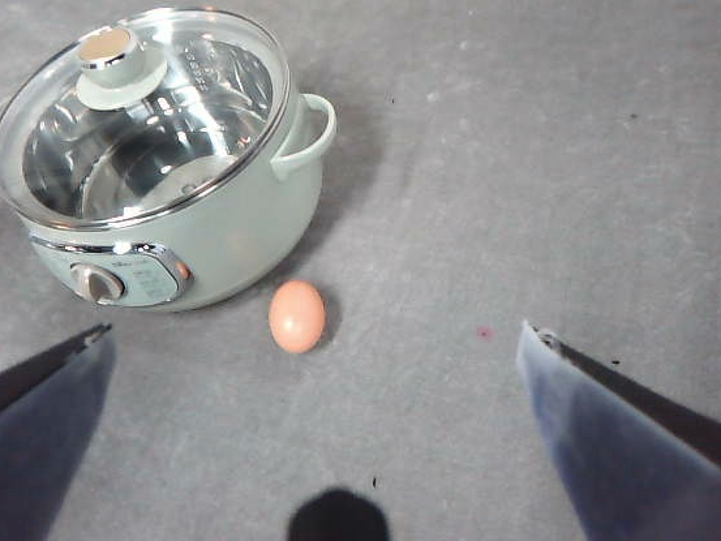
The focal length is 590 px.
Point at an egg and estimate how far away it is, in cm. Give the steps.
Pixel: (296, 312)
Endpoints: (297, 280), (297, 352)
Span in the image = 352 - 280 = 72 px
Actual span ≈ 5.5 cm
Depth = focal length · actual span / span in the image = 590 · 5.5 / 72 = 45.1 cm
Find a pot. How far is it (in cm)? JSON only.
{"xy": [157, 155], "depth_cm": 56.4}
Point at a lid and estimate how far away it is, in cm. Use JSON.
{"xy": [84, 149], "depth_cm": 52.4}
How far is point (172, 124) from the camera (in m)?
0.548
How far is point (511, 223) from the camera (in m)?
0.492
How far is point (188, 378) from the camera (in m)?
0.462
